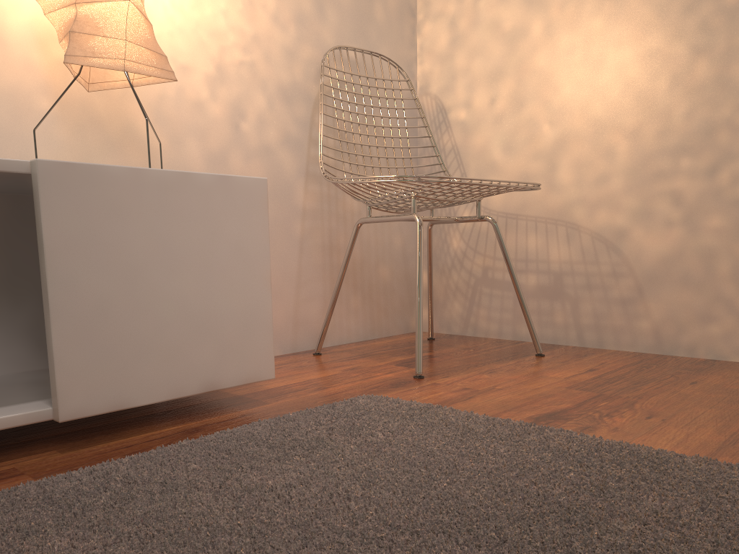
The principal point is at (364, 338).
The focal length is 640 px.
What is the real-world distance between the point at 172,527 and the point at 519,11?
1856 millimetres

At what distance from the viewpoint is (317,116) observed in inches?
74.3

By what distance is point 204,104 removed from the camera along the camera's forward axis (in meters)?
1.61

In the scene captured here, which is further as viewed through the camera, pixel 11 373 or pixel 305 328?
pixel 305 328

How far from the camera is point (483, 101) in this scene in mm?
2040

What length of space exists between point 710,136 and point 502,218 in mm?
624

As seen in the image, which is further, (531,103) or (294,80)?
(531,103)

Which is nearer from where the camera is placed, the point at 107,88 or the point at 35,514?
the point at 35,514

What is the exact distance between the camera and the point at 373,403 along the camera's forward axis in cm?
118

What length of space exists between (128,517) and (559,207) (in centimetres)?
159

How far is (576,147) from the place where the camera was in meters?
1.85

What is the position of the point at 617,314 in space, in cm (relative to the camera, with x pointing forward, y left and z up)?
(183, -72, 7)

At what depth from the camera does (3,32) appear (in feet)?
4.17

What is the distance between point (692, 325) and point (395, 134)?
1.11 meters

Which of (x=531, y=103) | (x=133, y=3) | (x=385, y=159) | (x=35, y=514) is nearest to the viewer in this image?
(x=35, y=514)

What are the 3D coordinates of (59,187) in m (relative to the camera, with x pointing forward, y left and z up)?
(0.94, 0.45, 0.22)

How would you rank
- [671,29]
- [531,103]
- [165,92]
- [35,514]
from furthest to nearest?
1. [531,103]
2. [671,29]
3. [165,92]
4. [35,514]

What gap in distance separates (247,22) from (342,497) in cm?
142

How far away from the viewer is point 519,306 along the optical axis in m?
2.04

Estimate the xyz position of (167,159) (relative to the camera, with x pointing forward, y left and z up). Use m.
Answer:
(1.55, 0.48, 0.44)

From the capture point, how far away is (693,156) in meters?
1.64

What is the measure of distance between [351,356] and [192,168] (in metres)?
0.66

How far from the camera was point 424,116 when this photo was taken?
6.52ft
